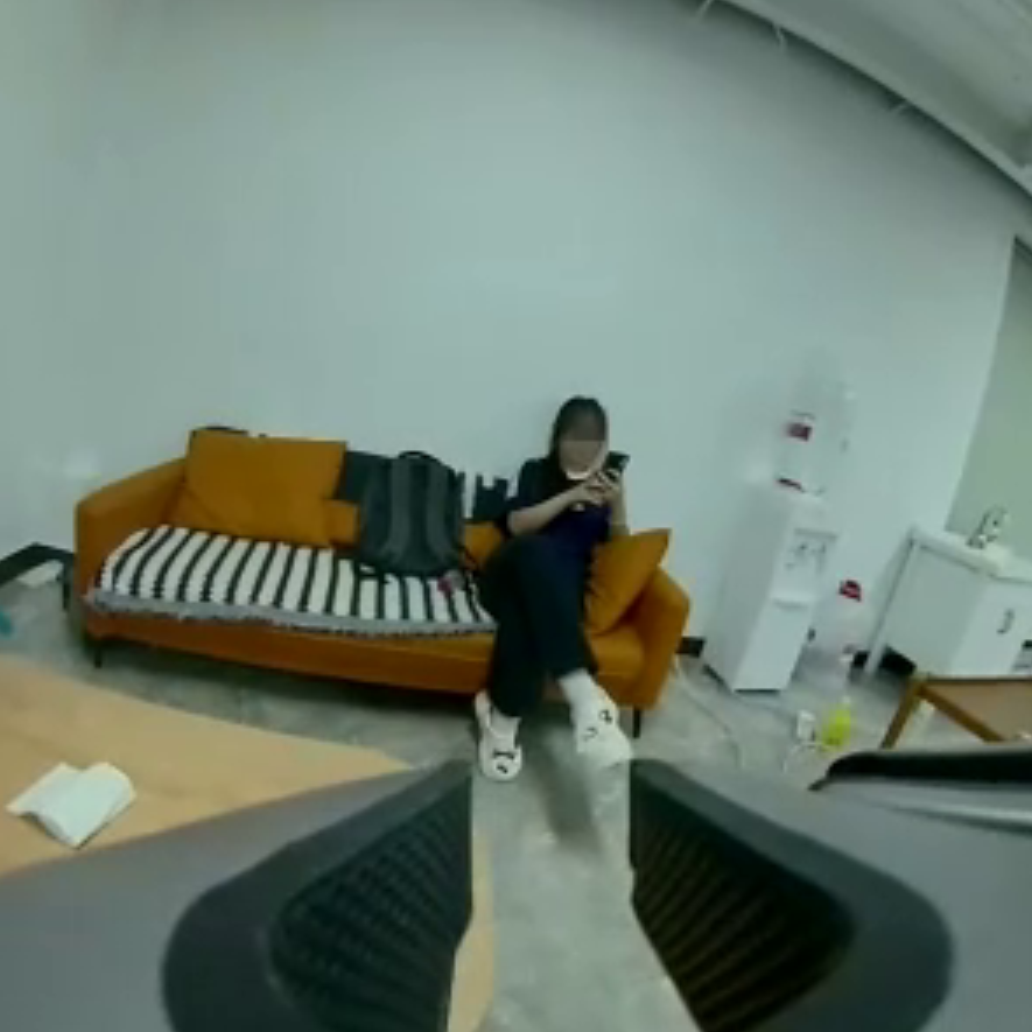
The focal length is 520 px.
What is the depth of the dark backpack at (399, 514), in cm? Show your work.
Real size ~ 31.4 cm
Edge pixels: (362, 514), (460, 514)
Size in the image = 460 - 362 = 98 px
Depth = focal length * real size / size in the image = 520 * 31.4 / 98 = 166.6 cm
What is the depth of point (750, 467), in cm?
208.4
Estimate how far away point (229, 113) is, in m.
1.39
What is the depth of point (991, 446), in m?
2.34
